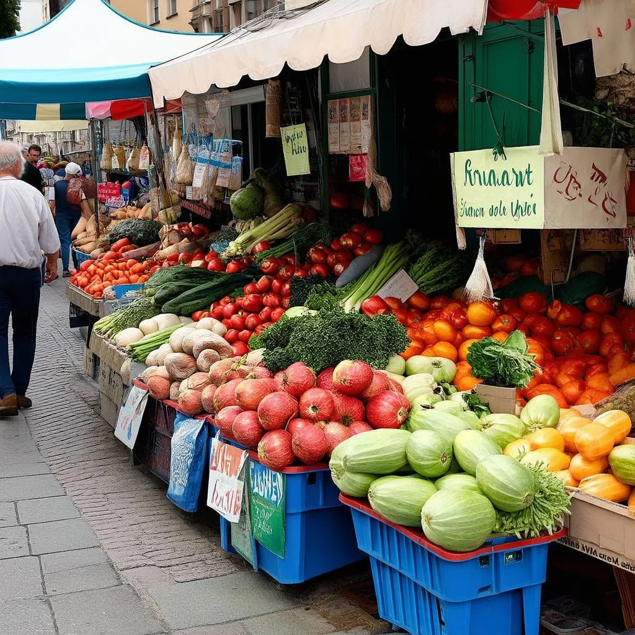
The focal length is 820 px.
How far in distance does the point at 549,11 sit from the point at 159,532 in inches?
145

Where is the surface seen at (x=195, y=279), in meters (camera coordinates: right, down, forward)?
(-1.11, -0.35, 7.42)

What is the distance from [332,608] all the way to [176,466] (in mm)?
1426

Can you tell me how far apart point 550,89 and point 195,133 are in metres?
5.35

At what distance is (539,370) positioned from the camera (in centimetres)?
425

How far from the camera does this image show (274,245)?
25.0 ft

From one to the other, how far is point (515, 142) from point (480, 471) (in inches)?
98.6

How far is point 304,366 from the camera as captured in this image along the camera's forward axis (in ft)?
14.0

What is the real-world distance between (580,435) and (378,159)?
4.00 metres

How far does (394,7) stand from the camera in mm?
4246

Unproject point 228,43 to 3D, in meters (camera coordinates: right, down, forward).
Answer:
(-0.72, -2.21, 6.58)

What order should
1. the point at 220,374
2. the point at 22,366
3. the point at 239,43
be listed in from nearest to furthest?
the point at 220,374
the point at 239,43
the point at 22,366

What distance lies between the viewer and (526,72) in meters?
4.95

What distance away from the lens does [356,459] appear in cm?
352

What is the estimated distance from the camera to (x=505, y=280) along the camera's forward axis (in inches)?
218

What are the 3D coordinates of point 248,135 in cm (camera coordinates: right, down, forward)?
(-78, -207, 927)

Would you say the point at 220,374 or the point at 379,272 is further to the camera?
the point at 379,272

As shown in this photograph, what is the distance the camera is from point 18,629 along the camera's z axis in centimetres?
384

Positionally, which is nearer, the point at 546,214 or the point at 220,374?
the point at 546,214

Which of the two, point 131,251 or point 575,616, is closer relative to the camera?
point 575,616

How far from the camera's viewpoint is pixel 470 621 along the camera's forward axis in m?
3.18

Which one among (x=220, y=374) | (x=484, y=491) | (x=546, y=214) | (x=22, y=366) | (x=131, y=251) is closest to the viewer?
(x=484, y=491)

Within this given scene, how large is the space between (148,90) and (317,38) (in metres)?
3.23
